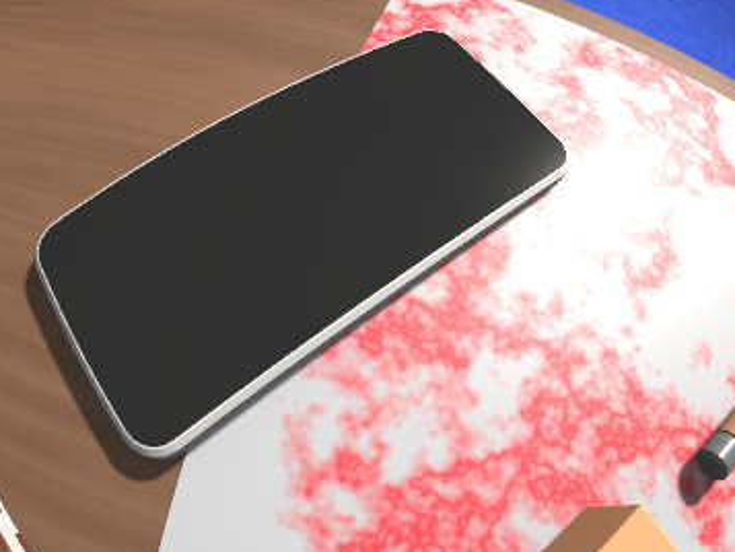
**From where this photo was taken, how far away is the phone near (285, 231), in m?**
0.129 m

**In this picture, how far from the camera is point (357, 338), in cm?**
12.8 cm

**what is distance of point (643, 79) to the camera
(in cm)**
18.2 cm

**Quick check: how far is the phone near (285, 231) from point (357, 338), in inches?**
1.2 in

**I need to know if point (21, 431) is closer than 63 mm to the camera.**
no

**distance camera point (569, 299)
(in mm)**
137 mm

